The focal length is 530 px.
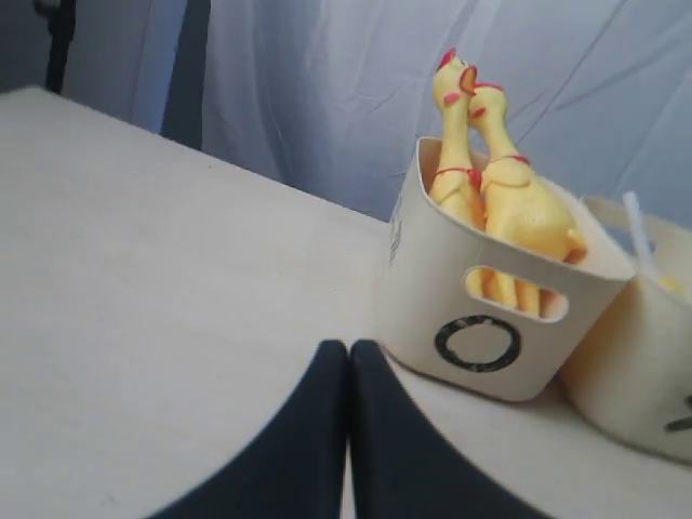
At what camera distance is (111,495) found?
11.03 inches

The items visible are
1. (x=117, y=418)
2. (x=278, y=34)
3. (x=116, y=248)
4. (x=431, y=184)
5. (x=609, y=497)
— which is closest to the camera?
(x=117, y=418)

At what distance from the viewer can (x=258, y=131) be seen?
95.8 centimetres

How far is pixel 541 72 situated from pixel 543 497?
1.805 feet

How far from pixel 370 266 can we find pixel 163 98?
0.657 meters

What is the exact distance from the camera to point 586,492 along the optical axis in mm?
393

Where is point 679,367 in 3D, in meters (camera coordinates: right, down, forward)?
(0.251, 0.099, 0.403)

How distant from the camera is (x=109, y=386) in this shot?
13.25 inches

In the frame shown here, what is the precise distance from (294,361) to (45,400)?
167 millimetres

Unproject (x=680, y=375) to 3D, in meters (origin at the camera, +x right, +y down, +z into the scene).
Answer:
(0.254, 0.106, 0.406)

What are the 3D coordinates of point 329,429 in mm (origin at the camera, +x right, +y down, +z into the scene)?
(-2, 29, 80)

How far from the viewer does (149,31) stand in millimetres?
1012

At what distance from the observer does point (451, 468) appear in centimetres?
7.0

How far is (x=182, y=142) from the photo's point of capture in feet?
3.338

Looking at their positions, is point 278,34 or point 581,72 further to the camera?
point 278,34

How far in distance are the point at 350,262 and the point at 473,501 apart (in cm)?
51.5

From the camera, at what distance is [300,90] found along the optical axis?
0.836m

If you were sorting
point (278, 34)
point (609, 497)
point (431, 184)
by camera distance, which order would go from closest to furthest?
point (609, 497), point (431, 184), point (278, 34)

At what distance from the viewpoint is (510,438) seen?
1.360 ft

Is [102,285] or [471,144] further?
[471,144]

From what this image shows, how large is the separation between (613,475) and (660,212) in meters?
0.493

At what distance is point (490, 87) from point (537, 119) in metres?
0.149

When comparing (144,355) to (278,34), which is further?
(278,34)
